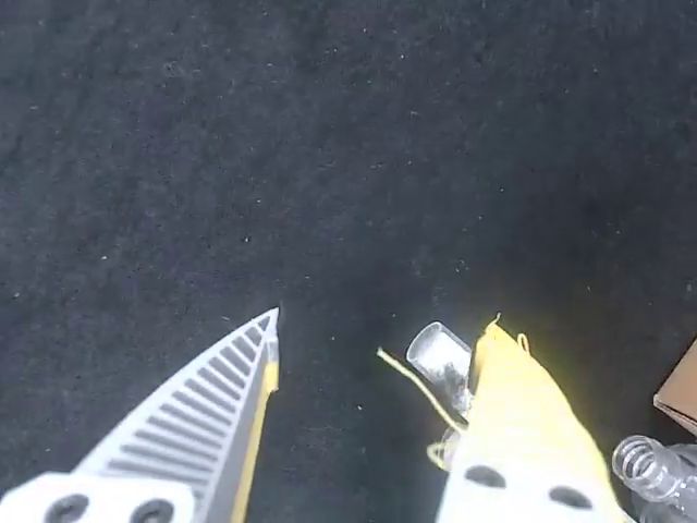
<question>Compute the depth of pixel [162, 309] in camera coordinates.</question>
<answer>approx. 17.3cm</answer>
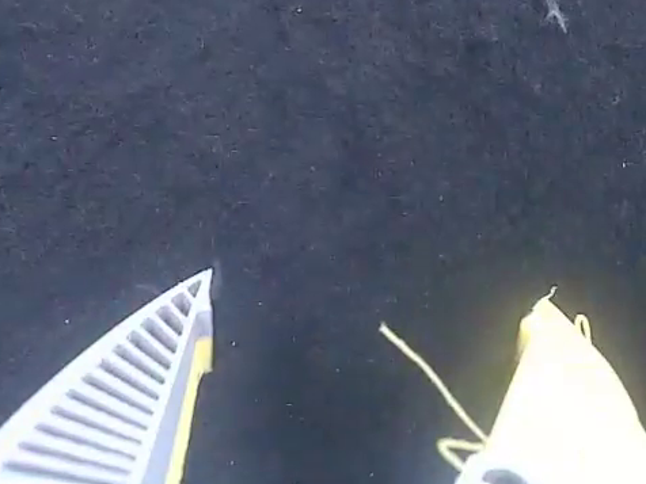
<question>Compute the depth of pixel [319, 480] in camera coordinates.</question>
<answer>approx. 18.4cm</answer>
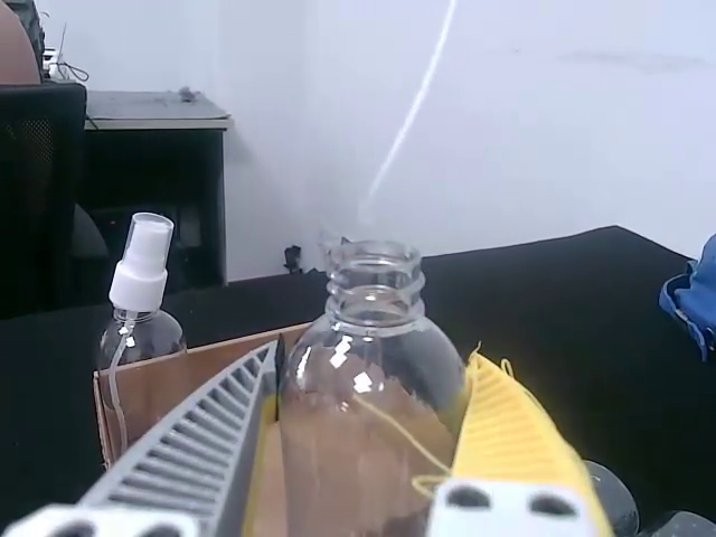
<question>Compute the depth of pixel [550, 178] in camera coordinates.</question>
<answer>approx. 79.7cm</answer>
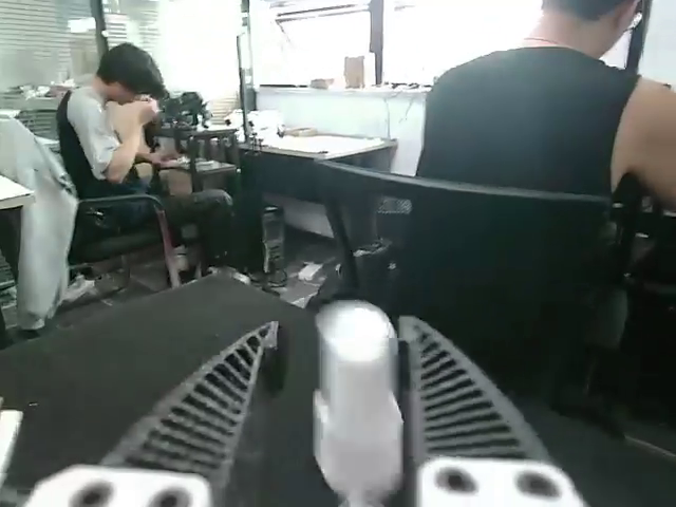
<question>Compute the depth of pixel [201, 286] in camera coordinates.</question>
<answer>approx. 72.4cm</answer>
